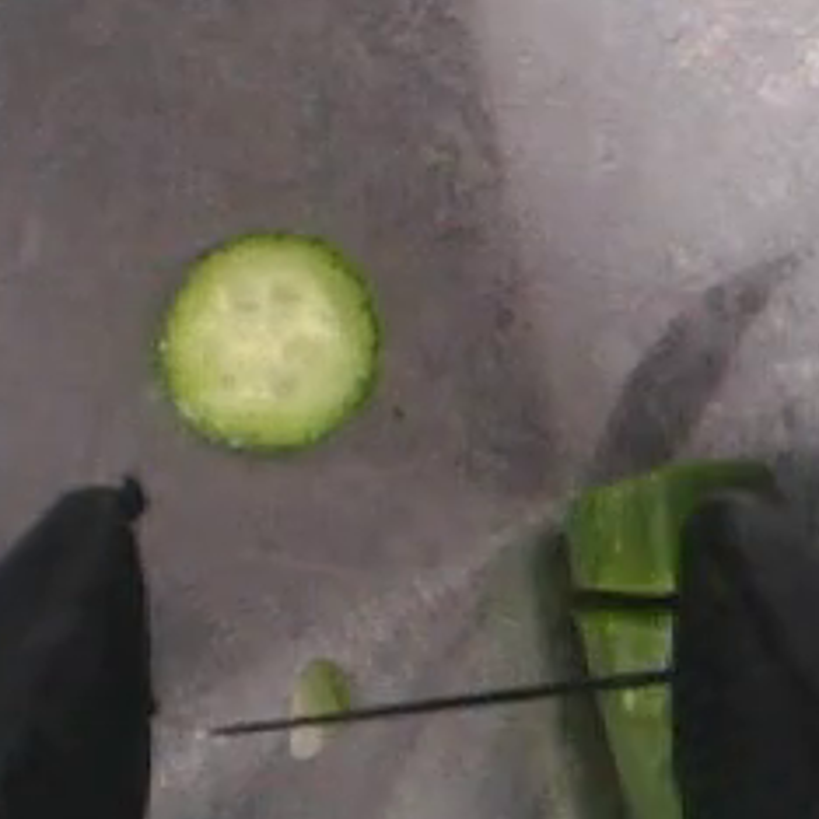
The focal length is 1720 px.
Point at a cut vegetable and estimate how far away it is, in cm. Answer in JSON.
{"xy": [271, 323], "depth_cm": 18.0}
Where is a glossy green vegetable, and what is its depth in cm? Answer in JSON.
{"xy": [621, 530], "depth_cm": 19.7}
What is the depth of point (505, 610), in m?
0.20
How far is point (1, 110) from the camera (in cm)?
19.3
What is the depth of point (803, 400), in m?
0.22
